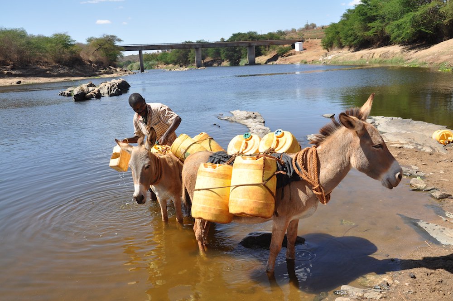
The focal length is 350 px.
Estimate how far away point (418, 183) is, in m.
7.625
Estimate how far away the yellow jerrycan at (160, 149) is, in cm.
684.4
